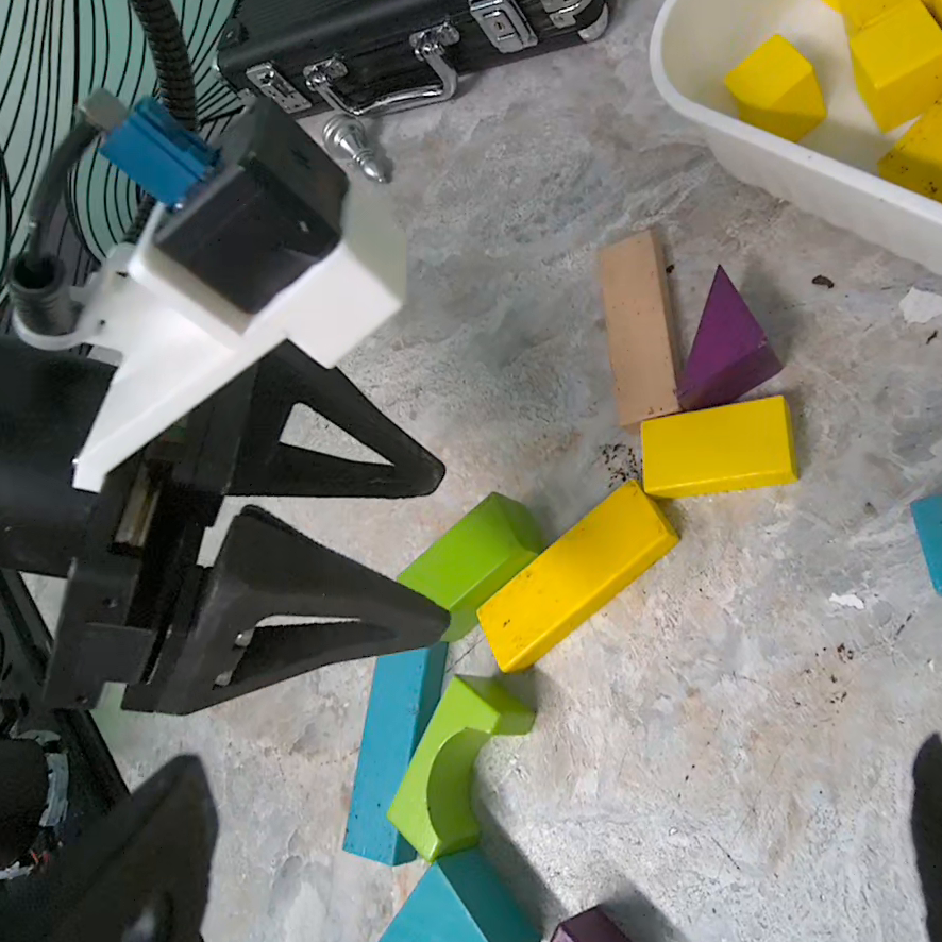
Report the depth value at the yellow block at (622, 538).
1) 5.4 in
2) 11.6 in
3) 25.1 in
2)
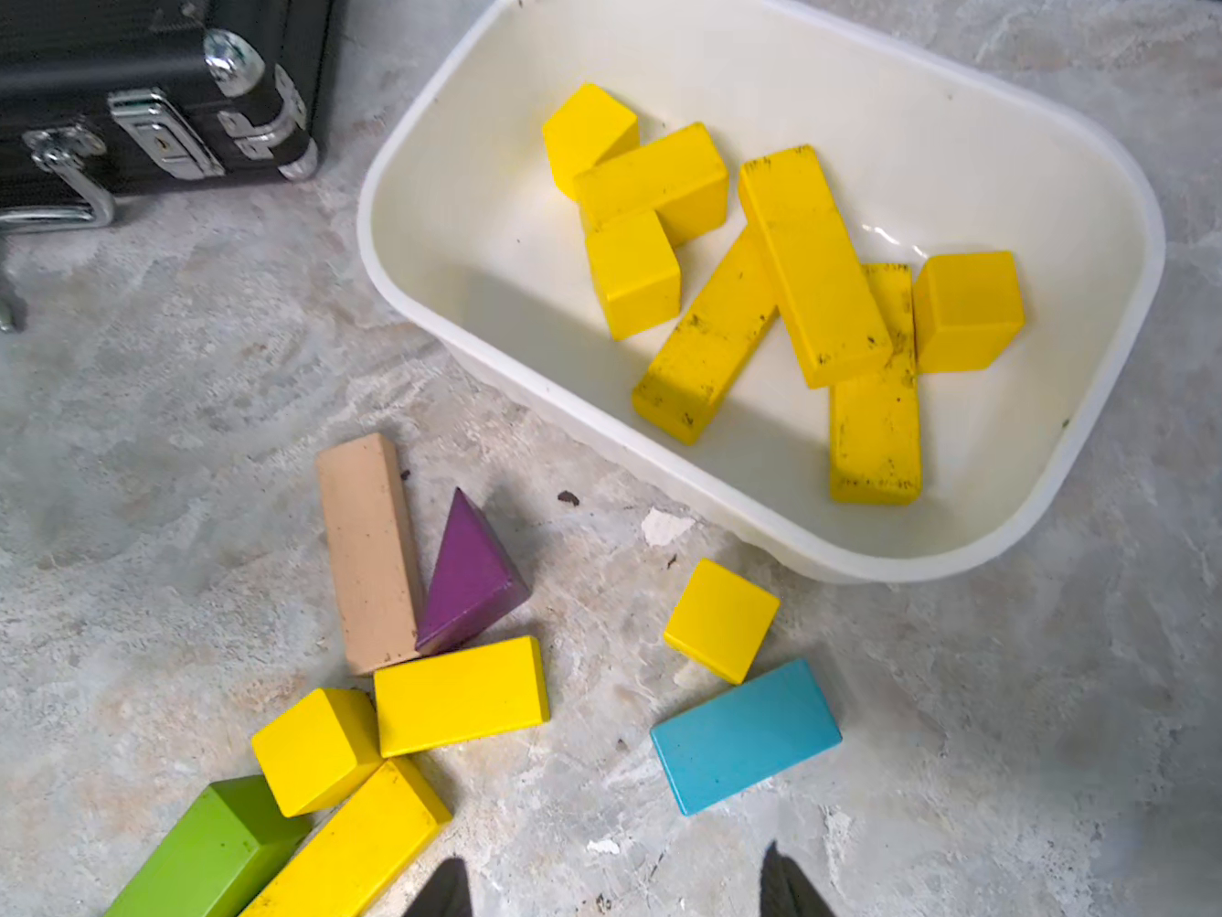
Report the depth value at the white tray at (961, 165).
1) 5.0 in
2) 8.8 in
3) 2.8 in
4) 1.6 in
2)
